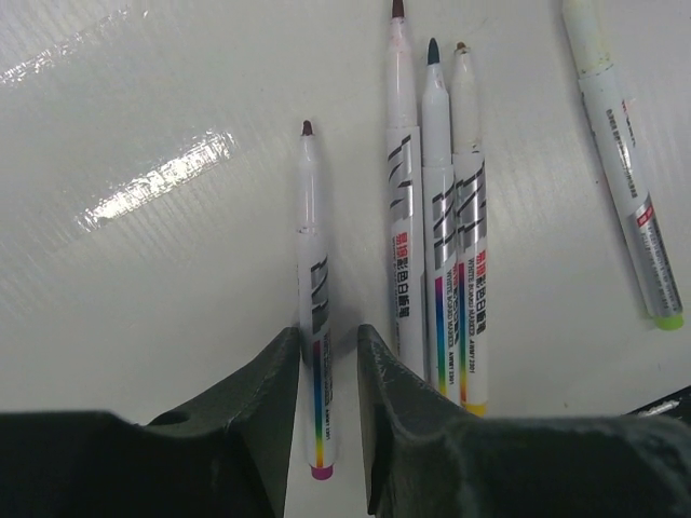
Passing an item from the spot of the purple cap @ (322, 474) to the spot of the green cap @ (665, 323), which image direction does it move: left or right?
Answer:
right
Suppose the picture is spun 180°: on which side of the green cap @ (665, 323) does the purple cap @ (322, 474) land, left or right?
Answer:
right
